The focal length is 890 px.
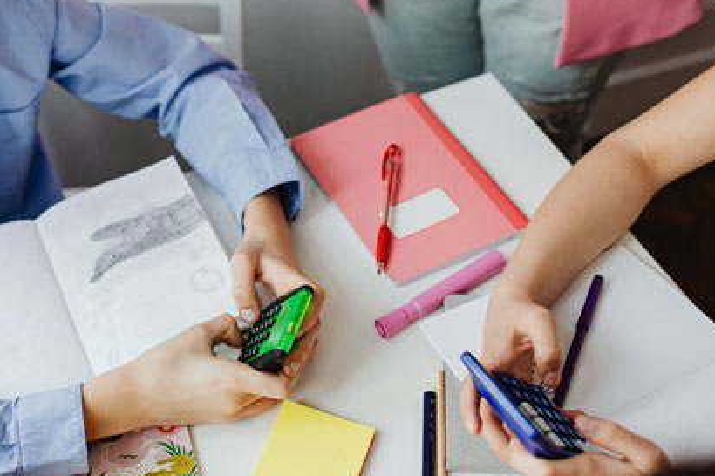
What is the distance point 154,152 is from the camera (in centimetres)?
174

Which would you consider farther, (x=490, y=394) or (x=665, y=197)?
(x=665, y=197)

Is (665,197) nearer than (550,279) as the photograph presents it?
No

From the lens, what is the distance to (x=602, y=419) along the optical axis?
0.71 metres

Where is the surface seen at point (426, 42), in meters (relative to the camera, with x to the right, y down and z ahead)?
(0.10, -0.27, 1.25)

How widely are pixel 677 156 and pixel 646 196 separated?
0.05 metres

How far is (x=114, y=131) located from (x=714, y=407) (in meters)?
1.25

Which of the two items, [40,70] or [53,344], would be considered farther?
[40,70]

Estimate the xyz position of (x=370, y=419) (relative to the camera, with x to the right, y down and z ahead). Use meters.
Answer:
(0.01, 0.15, 0.76)

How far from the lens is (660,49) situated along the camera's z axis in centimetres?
188

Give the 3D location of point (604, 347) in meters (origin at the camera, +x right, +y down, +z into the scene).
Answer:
(0.21, 0.09, 0.79)

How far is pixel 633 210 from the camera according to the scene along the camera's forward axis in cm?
87

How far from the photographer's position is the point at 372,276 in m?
0.86

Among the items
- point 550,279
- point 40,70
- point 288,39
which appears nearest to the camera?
point 550,279

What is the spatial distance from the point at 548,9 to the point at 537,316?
1.65ft

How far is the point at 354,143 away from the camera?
3.18 feet

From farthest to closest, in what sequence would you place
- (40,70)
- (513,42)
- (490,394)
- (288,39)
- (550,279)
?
(288,39) > (513,42) > (40,70) > (550,279) > (490,394)

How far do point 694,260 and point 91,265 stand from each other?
4.35 feet

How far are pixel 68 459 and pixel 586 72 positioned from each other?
2.71 feet

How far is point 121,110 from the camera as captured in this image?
1.06 metres

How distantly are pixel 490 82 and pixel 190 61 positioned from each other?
347 mm

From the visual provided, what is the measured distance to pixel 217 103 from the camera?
100 cm

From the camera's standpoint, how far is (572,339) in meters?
0.80
